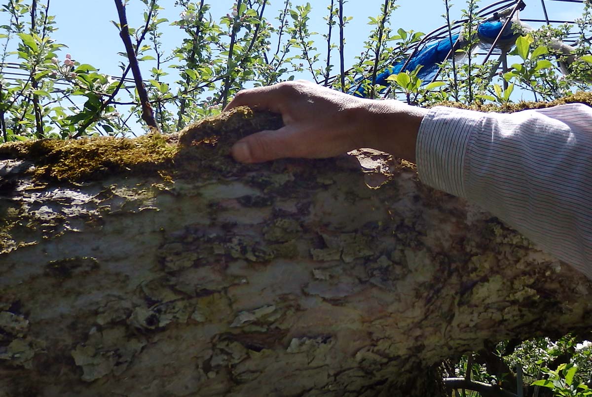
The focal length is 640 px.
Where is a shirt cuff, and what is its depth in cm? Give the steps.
Pixel: (445, 148)
Edge pixels: (438, 189), (452, 107)
Span in the image = √((452 - 438)² + (189 - 107)²) = 83 px
Real span ≈ 7.5 cm
Distance from the camera = focal length · real span / span in the image = 640 · 7.5 / 83 = 57.8 cm
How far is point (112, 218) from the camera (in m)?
0.569
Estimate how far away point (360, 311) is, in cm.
59.1
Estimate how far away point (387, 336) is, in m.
0.611
